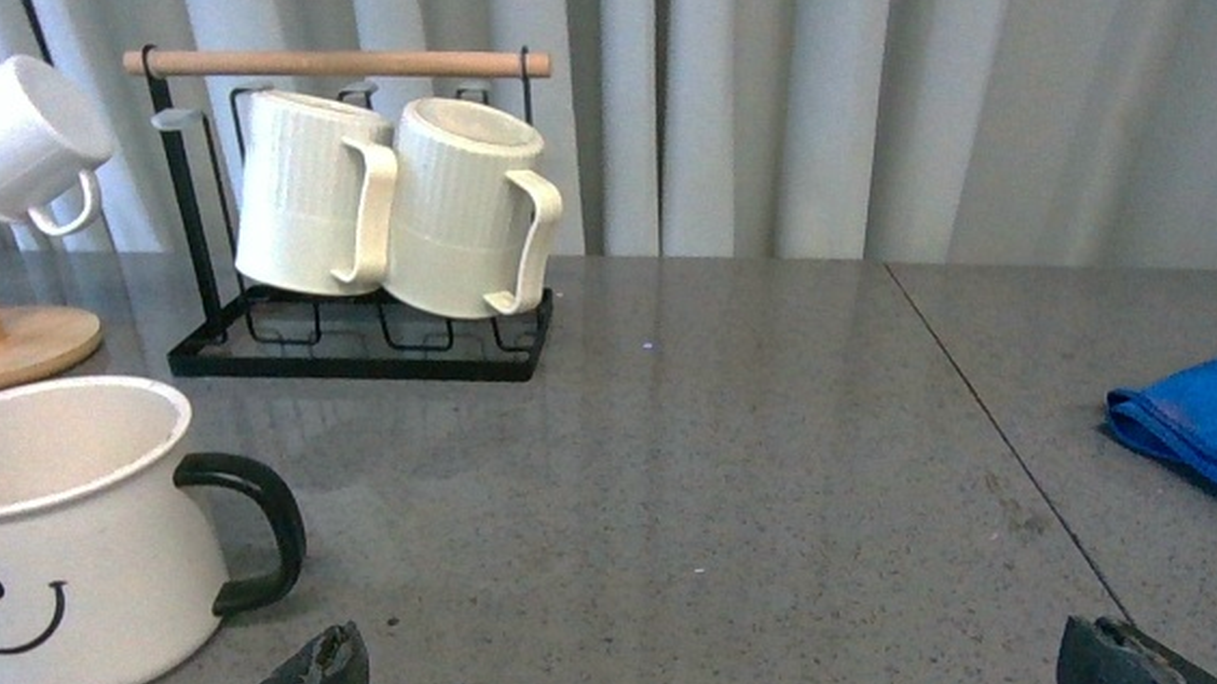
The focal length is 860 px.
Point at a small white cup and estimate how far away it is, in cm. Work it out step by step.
Position in the image: (320, 162)
Opposite edges: (308, 291), (324, 100)
Size in the image = √((324 - 308)² + (291 - 100)²) = 192 px
Physical size ≈ 10.3 cm
Depth = focal length · physical size / size in the image = 860 · 10.3 / 192 = 46.1 cm
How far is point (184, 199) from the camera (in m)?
0.537
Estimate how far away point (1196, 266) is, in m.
0.762
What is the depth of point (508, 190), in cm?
45.0
